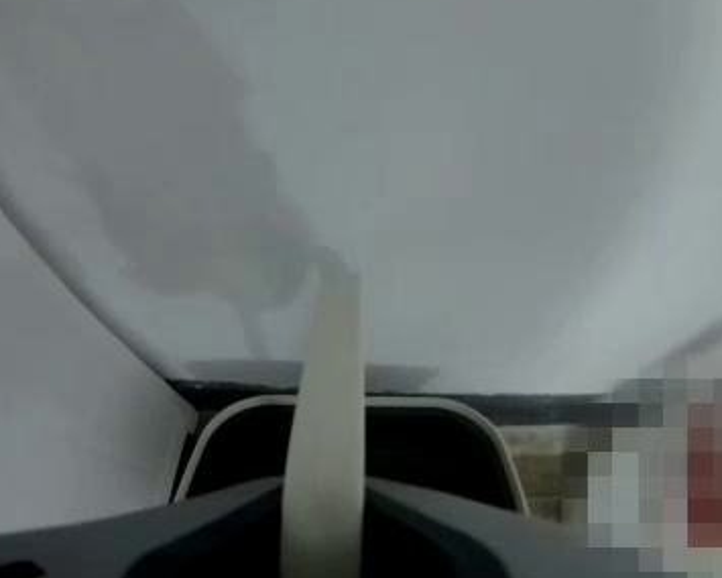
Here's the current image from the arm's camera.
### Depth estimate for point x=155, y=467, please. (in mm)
304 mm.

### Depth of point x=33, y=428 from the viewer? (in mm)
149 mm.

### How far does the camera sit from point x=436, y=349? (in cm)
27.6 cm.

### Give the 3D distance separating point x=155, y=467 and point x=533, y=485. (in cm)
52.3 cm.

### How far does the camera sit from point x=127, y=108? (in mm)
122 mm.

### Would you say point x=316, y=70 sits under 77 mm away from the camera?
No.

